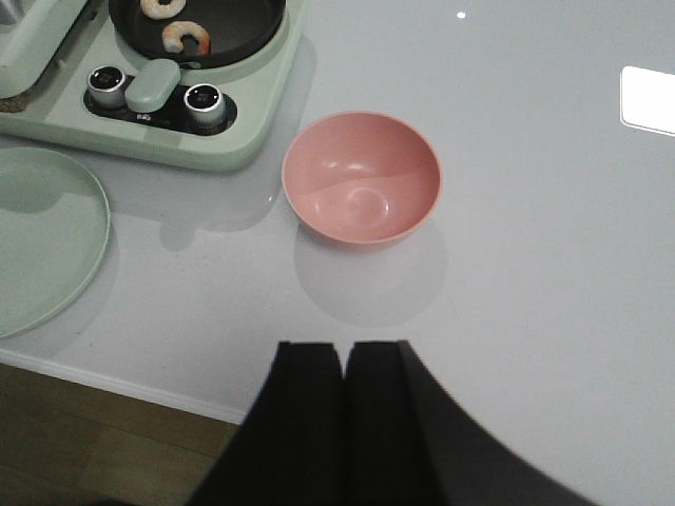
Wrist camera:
- From where the camera sits, does the spot at pixel (x=176, y=474) lie nearer than the spot at pixel (x=162, y=251)?
- No
- Would you say the spot at pixel (x=71, y=376) or the spot at pixel (x=126, y=160) is farther from the camera?
- The spot at pixel (x=126, y=160)
- How much distance lies between the spot at pixel (x=162, y=251) and the spot at pixel (x=71, y=376), point to point?
- 12.1 cm
- Order the spot at pixel (x=198, y=197) and the spot at pixel (x=38, y=332) by distance to the camera: which is closest?
- The spot at pixel (x=38, y=332)
- Not the pixel distance, the real one: how far is the spot at pixel (x=38, y=332) from the spot at pixel (x=107, y=333)?
- 5.3 cm
- Estimate how far the spot at pixel (x=176, y=474) lies from the spot at pixel (x=126, y=160) in the physical scene.
- 74.5 cm
- is the camera less than 32 cm away from the spot at pixel (x=107, y=333)
- No
